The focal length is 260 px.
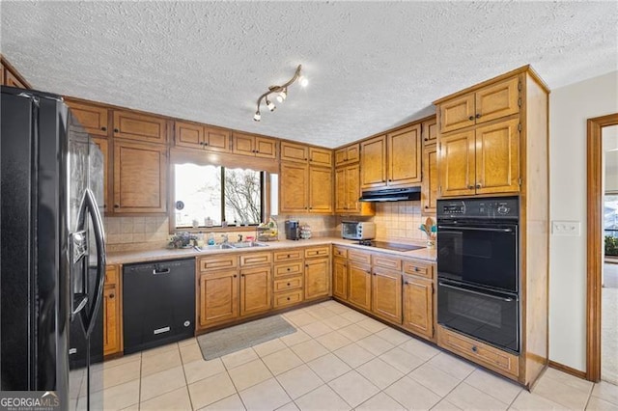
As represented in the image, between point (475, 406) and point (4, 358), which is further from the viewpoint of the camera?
point (475, 406)

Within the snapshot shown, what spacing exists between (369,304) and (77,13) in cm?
347

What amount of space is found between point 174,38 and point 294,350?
105 inches

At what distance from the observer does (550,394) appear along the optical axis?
1.89 metres

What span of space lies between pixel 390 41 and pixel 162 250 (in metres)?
2.93

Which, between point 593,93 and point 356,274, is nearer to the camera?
point 593,93

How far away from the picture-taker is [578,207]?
2102 mm

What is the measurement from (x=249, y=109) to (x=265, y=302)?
224 cm

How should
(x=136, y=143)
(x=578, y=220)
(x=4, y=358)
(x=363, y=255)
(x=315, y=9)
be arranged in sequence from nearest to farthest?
(x=4, y=358) → (x=315, y=9) → (x=578, y=220) → (x=136, y=143) → (x=363, y=255)

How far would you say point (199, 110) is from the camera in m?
2.68

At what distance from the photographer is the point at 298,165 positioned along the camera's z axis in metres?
3.91

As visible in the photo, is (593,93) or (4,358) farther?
(593,93)

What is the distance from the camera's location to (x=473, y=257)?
2.18 metres

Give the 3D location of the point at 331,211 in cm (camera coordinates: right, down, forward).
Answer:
(37, 10, 425)

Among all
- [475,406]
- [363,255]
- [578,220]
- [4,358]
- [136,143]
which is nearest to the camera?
[4,358]

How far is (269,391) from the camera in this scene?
6.37 feet

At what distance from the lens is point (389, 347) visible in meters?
2.53

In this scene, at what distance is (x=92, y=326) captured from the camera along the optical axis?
1.16m

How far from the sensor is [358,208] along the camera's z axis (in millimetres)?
3855

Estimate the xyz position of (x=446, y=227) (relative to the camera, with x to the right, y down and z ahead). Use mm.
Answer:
(1252, 198, 2363)

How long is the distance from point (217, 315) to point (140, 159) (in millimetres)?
1857

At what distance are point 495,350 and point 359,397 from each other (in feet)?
3.82

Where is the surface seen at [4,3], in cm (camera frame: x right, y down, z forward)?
(-149, -99, 127)
